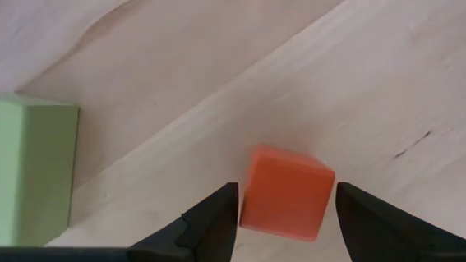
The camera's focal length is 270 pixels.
If the small red-orange cube at (288, 193) were in the middle of the frame, which direction, left or right, would the camera turn to put the lime block at (31, 167) there instead?
A. right
B. left
=> B.
Measuring the lime block at (31, 167)'s sideways offset from the gripper along the camera's left-to-right axis, is it positive or negative?
A. negative
B. positive
=> A.
